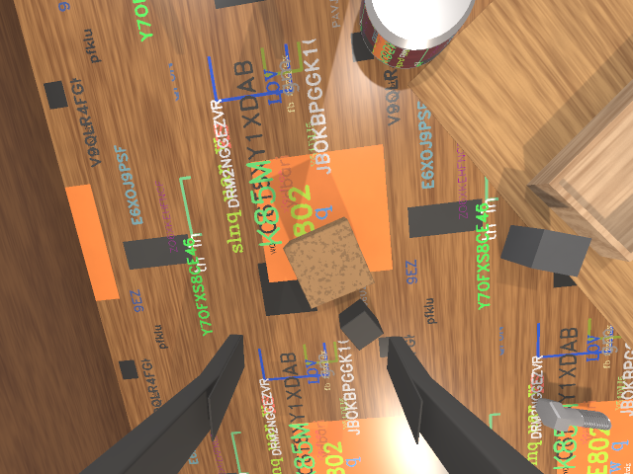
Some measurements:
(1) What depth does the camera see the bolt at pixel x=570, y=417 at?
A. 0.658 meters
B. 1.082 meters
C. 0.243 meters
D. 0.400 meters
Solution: C
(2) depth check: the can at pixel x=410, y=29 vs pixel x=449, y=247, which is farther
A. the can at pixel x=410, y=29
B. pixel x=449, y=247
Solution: B
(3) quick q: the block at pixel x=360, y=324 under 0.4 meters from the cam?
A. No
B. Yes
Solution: B
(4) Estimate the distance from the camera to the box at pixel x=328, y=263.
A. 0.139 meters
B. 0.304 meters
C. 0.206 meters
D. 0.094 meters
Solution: C
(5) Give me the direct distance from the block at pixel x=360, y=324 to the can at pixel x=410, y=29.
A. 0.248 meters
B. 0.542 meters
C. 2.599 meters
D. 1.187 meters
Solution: A
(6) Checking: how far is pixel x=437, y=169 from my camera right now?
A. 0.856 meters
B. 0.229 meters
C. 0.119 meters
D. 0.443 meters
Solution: B
